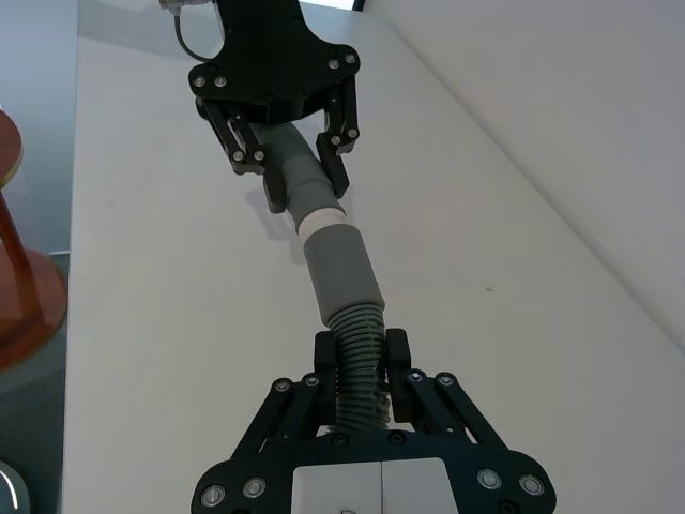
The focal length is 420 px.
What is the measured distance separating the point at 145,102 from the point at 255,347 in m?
0.299

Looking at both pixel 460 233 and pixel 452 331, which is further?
pixel 460 233

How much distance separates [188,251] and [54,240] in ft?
2.908

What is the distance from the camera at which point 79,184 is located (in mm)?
354

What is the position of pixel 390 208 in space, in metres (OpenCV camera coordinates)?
(0.044, -0.047, 0.410)

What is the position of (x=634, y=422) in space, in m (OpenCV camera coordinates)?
(0.222, 0.127, 0.320)

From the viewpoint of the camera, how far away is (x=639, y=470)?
0.298m

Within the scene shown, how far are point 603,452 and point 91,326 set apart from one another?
36.8 cm

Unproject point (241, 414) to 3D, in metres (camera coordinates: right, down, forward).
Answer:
(-0.065, 0.099, 0.263)

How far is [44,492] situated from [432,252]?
2.947ft

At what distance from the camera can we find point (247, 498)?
0.323 ft

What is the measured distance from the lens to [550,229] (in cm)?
44.3

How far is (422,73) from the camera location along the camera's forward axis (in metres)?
0.591

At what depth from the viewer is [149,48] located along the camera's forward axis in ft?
1.605

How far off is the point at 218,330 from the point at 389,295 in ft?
0.445

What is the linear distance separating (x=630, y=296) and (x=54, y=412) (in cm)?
104.7

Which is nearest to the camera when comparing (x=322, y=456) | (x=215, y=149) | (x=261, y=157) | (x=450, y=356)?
(x=322, y=456)

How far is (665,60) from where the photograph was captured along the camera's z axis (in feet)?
1.194

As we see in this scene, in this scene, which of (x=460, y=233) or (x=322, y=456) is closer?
(x=322, y=456)

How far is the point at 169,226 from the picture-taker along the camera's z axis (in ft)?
1.123

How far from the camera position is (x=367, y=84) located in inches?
21.34

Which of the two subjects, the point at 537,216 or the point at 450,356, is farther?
the point at 537,216

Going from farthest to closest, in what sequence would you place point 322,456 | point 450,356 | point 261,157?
point 450,356 → point 261,157 → point 322,456
